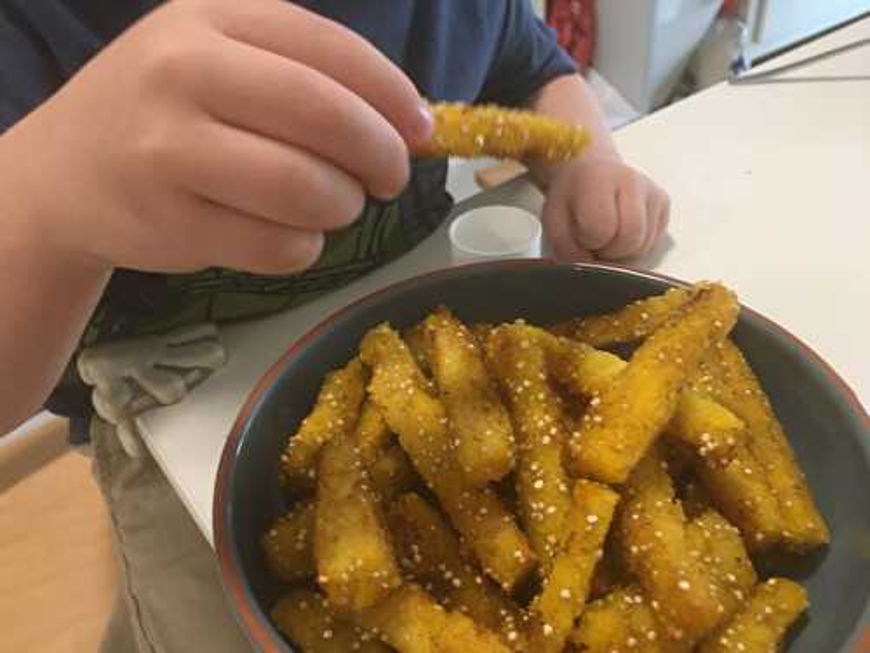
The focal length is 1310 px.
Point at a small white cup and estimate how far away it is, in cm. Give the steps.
Position in the image: (495, 234)
Opposite edges: (449, 237), (540, 230)
Span in the image = sqrt((540 - 449)^2 + (237 - 230)^2) = 91 px
Real span ≈ 4.0 cm
Depth = focal length * real span / span in the image = 1310 * 4.0 / 91 = 57.6 cm
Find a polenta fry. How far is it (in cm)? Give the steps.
Position in the image: (441, 460)
Opposite edges: (368, 335), (517, 582)
Span in the image = sqrt((517 - 368)^2 + (582 - 335)^2) = 288 px
Real span ≈ 9.6 cm
Depth = focal length * real span / span in the image = 1310 * 9.6 / 288 = 43.7 cm
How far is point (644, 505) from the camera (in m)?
0.417
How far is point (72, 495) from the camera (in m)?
0.797
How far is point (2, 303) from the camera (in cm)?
45.4
